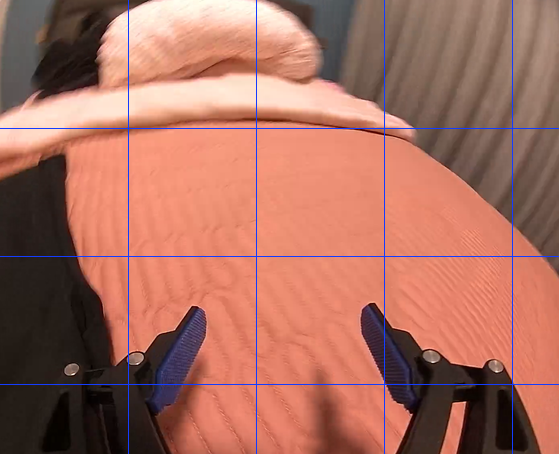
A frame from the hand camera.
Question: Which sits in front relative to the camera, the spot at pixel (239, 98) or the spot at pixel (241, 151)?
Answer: spot at pixel (241, 151)

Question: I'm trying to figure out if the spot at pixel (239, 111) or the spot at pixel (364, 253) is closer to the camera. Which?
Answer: spot at pixel (364, 253)

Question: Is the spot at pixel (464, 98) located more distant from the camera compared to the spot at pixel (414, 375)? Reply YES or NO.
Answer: YES

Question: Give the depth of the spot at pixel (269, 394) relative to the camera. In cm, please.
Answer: 14.3

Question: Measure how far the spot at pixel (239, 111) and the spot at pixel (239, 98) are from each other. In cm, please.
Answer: 3.8

